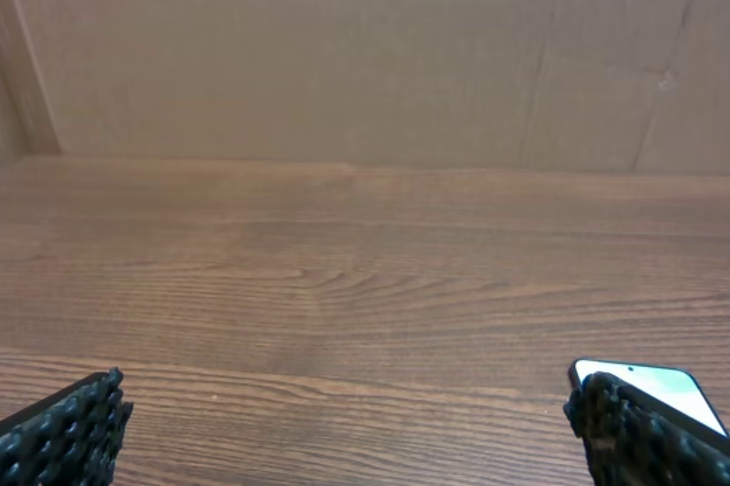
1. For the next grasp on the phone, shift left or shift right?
right
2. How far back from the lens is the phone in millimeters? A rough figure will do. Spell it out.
two hundred eighty-five millimetres
